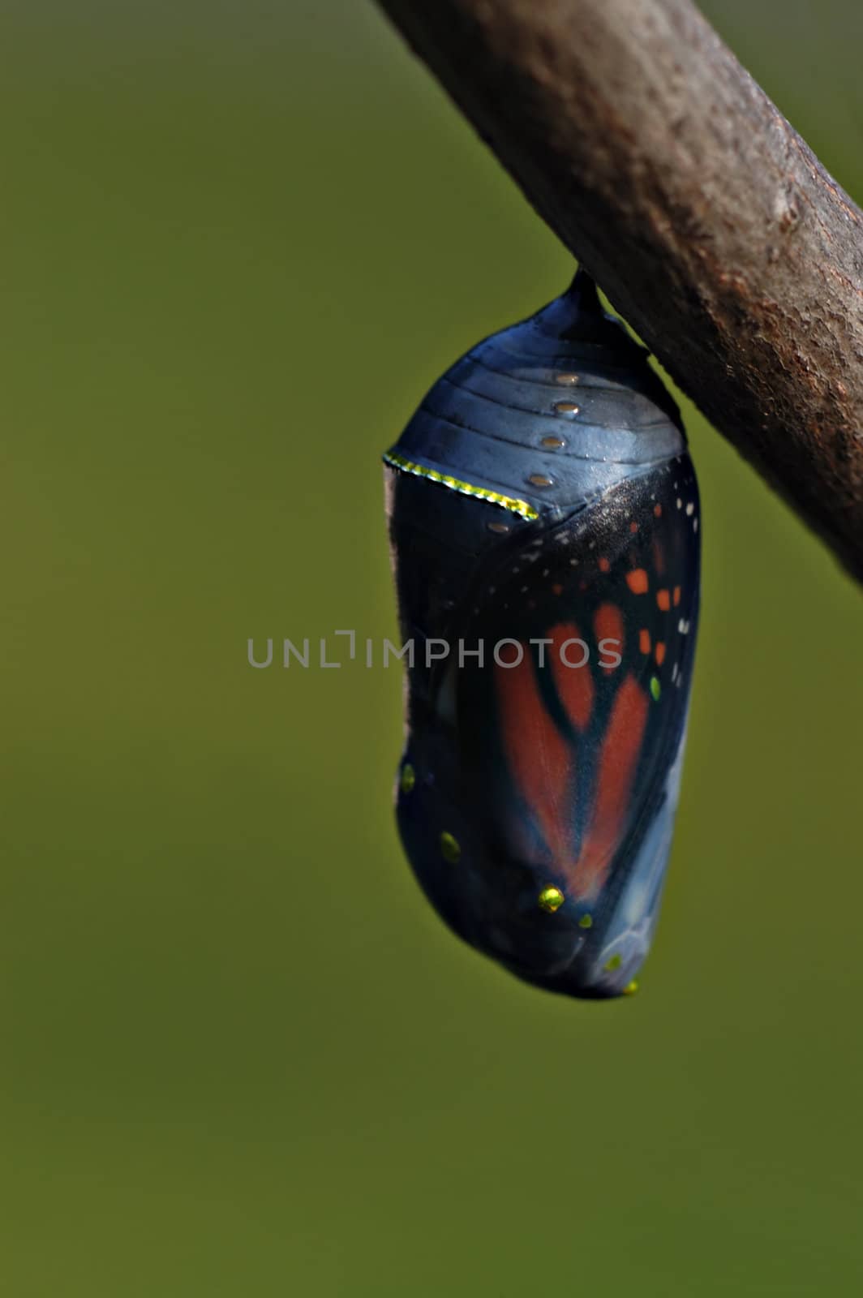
Straight-line distance, the point at (667, 305) to the translucent pupal casing @ (556, 636): 1.6 centimetres.
The camera is separated from the translucent pupal casing by 7.3 centimetres.
The distance from the camera to the point at (753, 233) comes out to 6.0 centimetres.
Relative to the camera, the point at (801, 444) sits at a depth of 6.6 centimetres.
The distance from the camera to the point at (667, 305) is 6.2 centimetres.
From the lens, the point at (547, 662) is about 7.4 centimetres away.
